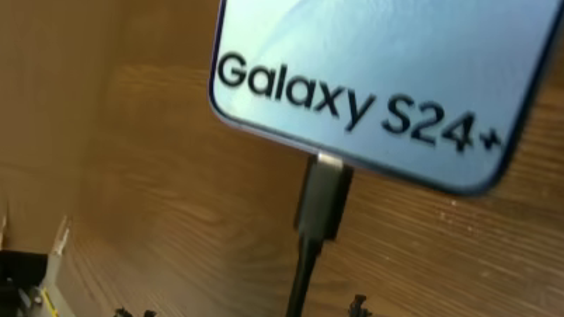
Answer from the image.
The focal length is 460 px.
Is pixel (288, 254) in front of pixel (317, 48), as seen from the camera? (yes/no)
no

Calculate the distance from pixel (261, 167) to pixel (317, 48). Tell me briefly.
The distance is about 35.5 cm.

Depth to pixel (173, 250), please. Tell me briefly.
54.5 cm, roughly.

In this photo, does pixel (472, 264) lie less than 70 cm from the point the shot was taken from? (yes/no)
yes

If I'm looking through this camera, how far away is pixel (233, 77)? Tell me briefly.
Roughly 11.8 cm from the viewpoint.

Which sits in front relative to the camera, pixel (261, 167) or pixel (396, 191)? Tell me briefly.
Pretty sure it's pixel (396, 191).

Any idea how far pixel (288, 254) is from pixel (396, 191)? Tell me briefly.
12.0 cm

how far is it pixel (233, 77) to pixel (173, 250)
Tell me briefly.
Roughly 46.3 cm in a straight line.

